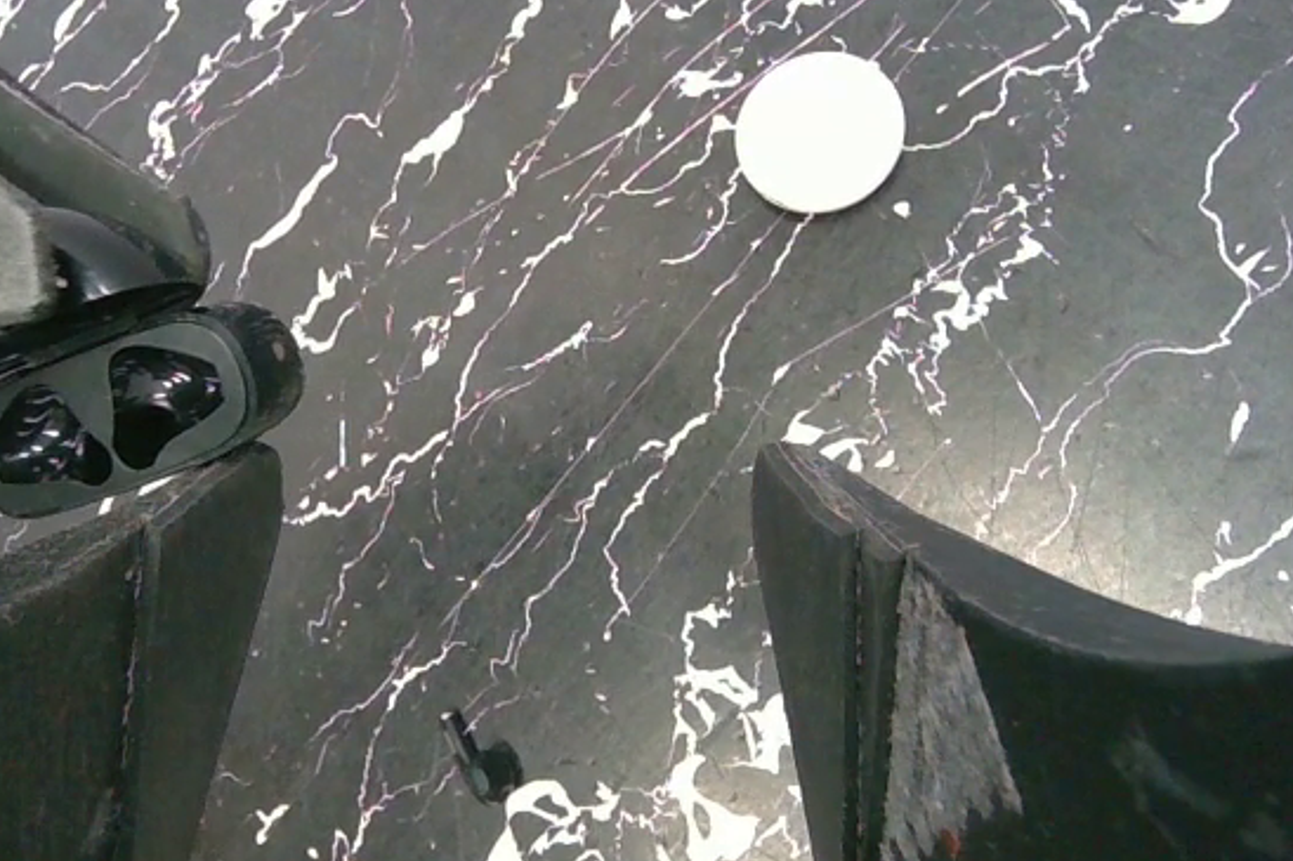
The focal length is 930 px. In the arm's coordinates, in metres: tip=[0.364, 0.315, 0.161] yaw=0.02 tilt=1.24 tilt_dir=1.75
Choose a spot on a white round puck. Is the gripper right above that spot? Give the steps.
White round puck: at (824, 119)
Spot straight below the gripper: (722, 549)
Offset right in the image ~ 0.043 m
Offset up in the image ~ 0.121 m
Image right, in the arm's axes = (cos(yaw), sin(yaw)) = (cos(0.02), sin(0.02)) = (1.000, 0.020)
Image up, in the arm's axes = (-sin(yaw), cos(yaw)) = (-0.020, 1.000)
Move = offset right * image right + offset up * image up = 0.043 * (1.000, 0.020) + 0.121 * (-0.020, 1.000) = (0.041, 0.122) m
New position = tip + move = (0.364, 0.315) + (0.041, 0.122) = (0.405, 0.437) m
Length of the move = sqrt(0.041**2 + 0.122**2) = 0.129 m
Lined up (within 0.02 m)? 0.129 >= 0.02, so no
